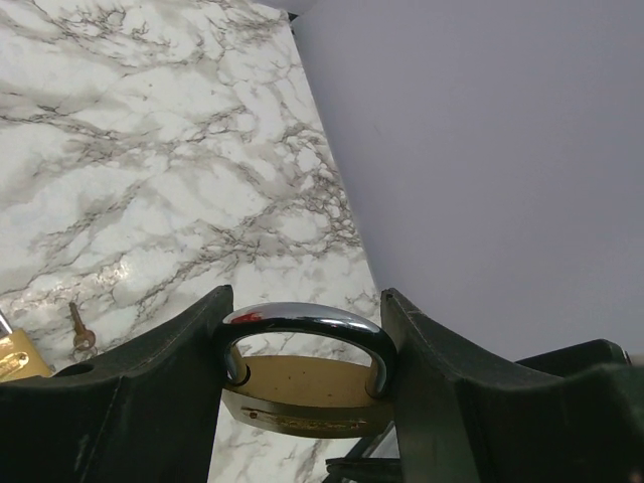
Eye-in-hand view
Input: Which is farther out, the surface at <438, 242> or the surface at <571, 188>? Return JSON.
Output: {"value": "surface at <438, 242>"}
Input: Where along the depth axis is the surface at <339, 212>, counting from the camera in cm? Return JSON.
Output: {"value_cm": 67.9}
Input: Depth reading at the surface at <11, 106> in cm? Return JSON.
Output: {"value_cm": 34.8}
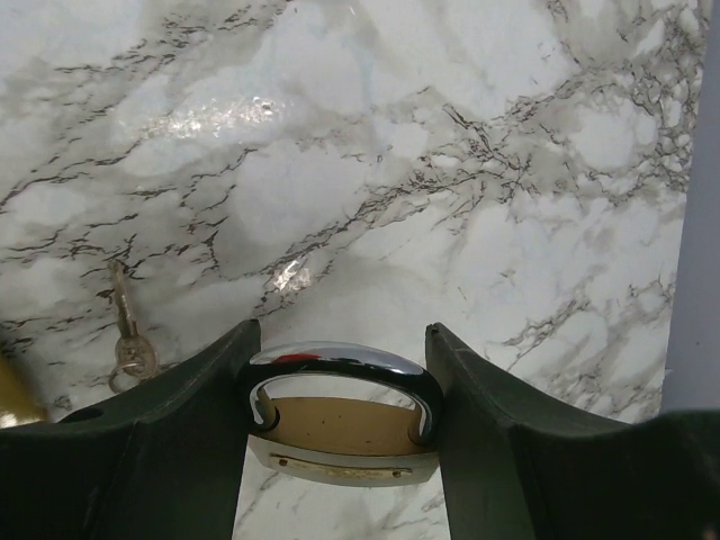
Input: Which is farther out, the surface at <286, 362> or the surface at <700, 291>? Return JSON.
Output: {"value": "surface at <700, 291>"}
Input: Where along the depth axis is the surface at <603, 55>, counting from the camera in cm? Return JSON.
Output: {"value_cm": 29.1}
Input: Depth reading at the surface at <694, 270> in cm? Return JSON.
Output: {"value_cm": 44.9}
